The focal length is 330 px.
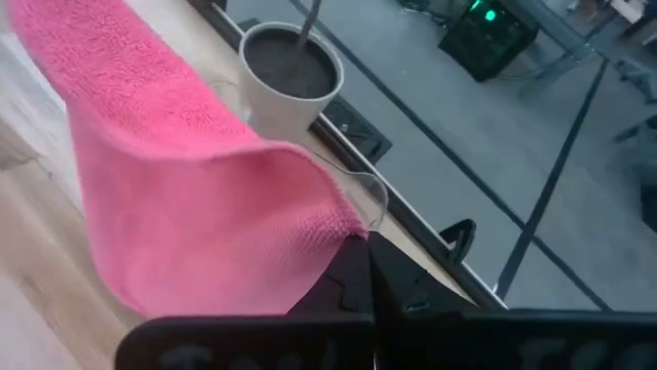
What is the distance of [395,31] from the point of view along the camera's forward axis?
2206 mm

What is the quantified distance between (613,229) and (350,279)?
8.579 ft

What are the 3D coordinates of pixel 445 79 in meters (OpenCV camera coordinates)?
(0.743, -0.689, 2.133)

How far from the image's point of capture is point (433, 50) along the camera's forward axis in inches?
88.98

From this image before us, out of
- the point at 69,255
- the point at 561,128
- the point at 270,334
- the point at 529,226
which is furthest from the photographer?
the point at 561,128

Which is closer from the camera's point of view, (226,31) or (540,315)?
(540,315)

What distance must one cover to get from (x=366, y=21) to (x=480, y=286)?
205.0 cm

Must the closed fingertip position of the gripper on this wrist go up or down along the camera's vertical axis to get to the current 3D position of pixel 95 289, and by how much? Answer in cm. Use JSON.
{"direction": "down", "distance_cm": 8.6}

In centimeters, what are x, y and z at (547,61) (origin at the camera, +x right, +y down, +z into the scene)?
(177.5, -102.3, 268.1)

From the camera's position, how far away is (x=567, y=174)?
211.9cm

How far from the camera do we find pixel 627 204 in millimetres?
2221

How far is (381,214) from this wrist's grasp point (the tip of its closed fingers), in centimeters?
41.8

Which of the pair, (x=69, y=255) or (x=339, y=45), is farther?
(x=339, y=45)

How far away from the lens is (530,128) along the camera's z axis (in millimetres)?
2223

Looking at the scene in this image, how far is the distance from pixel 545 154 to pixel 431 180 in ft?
3.38

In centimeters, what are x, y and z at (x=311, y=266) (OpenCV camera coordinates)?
(-0.7, 3.1, 12.8)

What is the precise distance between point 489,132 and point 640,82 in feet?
6.49

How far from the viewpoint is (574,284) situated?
1662 millimetres

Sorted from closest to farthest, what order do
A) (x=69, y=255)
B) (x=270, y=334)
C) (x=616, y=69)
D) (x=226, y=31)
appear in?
(x=270, y=334) → (x=69, y=255) → (x=226, y=31) → (x=616, y=69)

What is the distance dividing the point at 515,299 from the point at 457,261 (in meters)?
1.22

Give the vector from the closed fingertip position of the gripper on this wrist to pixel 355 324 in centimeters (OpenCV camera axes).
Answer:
(-0.8, -0.4, -7.5)

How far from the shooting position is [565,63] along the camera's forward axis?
258.3cm

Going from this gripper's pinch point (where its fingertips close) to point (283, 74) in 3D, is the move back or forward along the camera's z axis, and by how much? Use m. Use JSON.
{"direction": "forward", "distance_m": 0.308}

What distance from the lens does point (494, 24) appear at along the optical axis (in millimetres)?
2096

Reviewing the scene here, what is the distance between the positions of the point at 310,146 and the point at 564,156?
7.605 feet

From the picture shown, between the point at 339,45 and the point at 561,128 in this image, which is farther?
the point at 561,128

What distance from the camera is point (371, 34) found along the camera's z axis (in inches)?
82.41
